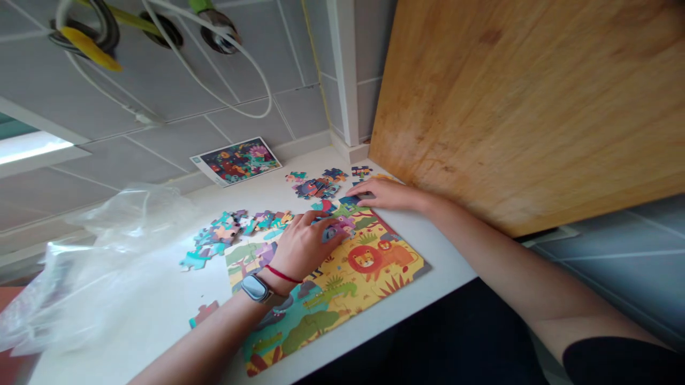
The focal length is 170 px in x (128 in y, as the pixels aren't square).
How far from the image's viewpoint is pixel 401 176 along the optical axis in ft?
1.279

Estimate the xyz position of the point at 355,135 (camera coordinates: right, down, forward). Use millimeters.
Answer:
(44, -166, 406)

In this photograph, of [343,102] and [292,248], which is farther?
[343,102]

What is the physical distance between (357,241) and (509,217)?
0.776 ft

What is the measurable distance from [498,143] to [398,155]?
0.568ft

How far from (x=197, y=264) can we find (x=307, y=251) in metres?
0.265

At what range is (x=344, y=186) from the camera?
1.356 ft

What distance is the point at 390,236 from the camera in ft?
1.031

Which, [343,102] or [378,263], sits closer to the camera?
[378,263]

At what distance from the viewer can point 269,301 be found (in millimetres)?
202

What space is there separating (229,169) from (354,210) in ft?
1.172

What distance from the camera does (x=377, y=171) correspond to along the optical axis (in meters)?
0.439

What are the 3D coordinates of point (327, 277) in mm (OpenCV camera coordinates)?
(-16, 202, 280)

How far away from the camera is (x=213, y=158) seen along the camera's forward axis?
0.416 meters

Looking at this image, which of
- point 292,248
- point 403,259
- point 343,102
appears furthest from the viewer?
point 343,102

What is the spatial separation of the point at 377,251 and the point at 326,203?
0.165 meters

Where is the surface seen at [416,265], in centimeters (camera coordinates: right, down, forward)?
(13.1, 17.1, 27.5)

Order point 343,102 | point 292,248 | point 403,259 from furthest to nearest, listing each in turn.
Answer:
1. point 343,102
2. point 403,259
3. point 292,248

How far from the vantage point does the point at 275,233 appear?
348mm

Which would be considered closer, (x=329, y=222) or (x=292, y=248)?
(x=292, y=248)

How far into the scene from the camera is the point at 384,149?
397 mm

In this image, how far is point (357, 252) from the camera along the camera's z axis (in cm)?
30.1

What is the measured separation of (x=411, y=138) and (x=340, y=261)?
32.4cm
